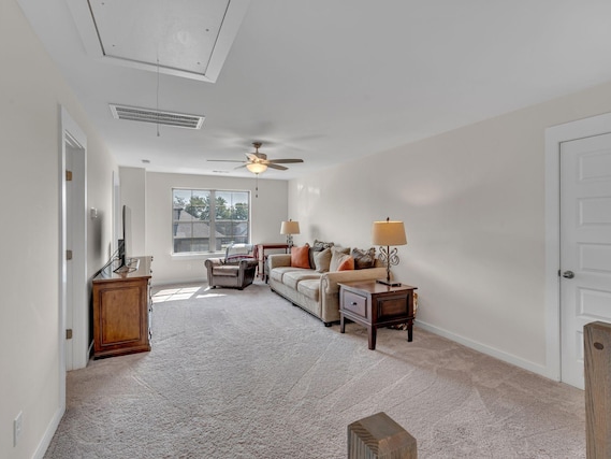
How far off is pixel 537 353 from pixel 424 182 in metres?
2.11

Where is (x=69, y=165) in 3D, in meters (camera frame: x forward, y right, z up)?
(2.72, -2.13, 0.58)

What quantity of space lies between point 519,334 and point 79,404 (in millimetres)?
3786

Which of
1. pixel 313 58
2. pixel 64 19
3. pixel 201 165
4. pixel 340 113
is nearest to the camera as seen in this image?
pixel 64 19

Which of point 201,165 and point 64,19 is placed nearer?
point 64,19

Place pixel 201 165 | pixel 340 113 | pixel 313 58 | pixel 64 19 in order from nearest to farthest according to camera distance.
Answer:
pixel 64 19 → pixel 313 58 → pixel 340 113 → pixel 201 165

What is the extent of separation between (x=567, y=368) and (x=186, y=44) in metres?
3.77

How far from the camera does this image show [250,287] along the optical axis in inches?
251

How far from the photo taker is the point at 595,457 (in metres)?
1.05

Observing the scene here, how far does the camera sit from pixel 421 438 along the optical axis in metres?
2.00

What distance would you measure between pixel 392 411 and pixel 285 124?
2837 mm

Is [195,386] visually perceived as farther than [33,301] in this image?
Yes

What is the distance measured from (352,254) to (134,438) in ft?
12.1

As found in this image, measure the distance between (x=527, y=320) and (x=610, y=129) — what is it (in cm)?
170

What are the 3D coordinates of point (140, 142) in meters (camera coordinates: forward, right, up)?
(4.13, -2.24, 1.17)

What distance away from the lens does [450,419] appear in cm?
218

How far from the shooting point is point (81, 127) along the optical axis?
2.77m

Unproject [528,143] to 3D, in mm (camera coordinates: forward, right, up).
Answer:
(2950, 2039, 787)

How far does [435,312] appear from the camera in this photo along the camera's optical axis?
3.90 metres

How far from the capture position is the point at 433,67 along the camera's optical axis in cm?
220

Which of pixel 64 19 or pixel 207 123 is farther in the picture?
pixel 207 123

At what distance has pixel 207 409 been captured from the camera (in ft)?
7.32

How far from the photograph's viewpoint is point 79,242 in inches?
110
